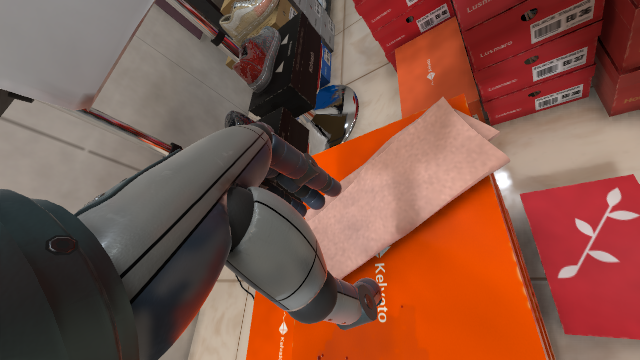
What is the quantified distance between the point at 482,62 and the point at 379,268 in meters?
0.50

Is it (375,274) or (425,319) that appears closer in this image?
(425,319)

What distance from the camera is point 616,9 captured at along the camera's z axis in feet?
1.31

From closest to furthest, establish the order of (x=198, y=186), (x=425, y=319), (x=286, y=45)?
(x=198, y=186), (x=425, y=319), (x=286, y=45)

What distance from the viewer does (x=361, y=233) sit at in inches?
9.45

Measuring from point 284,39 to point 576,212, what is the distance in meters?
0.84

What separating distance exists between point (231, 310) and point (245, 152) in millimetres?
1102

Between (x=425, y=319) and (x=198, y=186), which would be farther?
(x=425, y=319)

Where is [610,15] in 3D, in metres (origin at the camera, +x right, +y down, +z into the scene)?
(0.479, -0.271, 0.428)

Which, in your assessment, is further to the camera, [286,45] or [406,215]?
[286,45]

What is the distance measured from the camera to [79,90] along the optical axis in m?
0.27

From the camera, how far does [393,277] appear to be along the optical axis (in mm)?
222

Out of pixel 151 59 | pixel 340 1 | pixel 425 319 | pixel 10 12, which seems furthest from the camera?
pixel 340 1

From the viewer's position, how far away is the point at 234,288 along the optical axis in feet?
3.47

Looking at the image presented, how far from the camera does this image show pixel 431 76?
72.2cm

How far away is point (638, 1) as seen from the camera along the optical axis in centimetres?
35.0

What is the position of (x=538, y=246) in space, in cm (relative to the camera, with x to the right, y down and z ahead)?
(38.3, 11.7, 45.4)

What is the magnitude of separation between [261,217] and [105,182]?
1199 mm

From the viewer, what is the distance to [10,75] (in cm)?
23.8

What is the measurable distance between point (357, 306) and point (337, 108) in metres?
1.00

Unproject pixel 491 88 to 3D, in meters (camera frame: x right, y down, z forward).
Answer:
(0.376, -0.201, 0.568)

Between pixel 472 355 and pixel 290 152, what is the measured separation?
177 millimetres

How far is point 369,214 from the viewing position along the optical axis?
0.24 m
